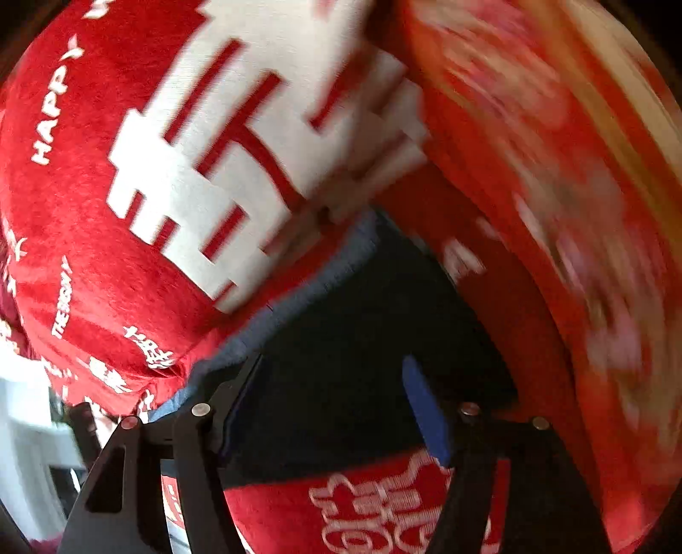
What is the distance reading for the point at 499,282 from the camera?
14.8cm

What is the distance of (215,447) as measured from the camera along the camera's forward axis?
6.1 cm

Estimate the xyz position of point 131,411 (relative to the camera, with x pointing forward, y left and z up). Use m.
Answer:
(0.739, 0.838, -0.498)

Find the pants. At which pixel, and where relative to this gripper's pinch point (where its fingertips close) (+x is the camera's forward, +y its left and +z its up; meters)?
(362,341), offset (0.064, -0.019, -0.002)

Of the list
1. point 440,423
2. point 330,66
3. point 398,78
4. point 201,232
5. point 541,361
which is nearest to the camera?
point 440,423

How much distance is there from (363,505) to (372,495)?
0.050 ft

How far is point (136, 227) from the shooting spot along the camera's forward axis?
0.742ft

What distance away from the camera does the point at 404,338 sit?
174mm

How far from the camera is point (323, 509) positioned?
7.01 inches

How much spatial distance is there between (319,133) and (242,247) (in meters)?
0.13

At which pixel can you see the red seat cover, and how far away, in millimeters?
(383, 512), 146 millimeters

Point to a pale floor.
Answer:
(25, 426)

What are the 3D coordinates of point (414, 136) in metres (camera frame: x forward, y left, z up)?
(0.219, -0.078, 0.152)

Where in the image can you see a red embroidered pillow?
[575, 191]

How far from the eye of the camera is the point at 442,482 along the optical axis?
0.429ft

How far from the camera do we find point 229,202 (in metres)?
0.22

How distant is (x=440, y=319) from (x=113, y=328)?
55.9 cm

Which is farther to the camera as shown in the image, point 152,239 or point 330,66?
point 152,239

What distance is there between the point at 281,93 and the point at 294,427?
0.931ft

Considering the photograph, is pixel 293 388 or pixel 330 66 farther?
pixel 293 388

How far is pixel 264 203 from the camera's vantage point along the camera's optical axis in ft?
0.71
